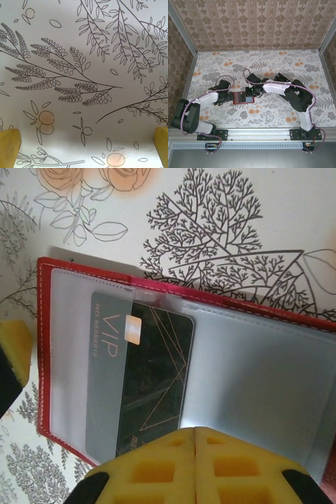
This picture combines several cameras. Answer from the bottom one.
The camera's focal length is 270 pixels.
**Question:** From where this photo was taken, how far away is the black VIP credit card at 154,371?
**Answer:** 11.9 cm

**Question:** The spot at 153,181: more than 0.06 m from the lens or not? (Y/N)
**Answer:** Y

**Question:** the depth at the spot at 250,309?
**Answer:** 9.3 cm

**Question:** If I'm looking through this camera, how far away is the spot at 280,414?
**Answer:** 9.2 cm

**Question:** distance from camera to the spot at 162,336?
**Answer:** 11.3 cm

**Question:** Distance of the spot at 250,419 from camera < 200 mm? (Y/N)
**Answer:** Y

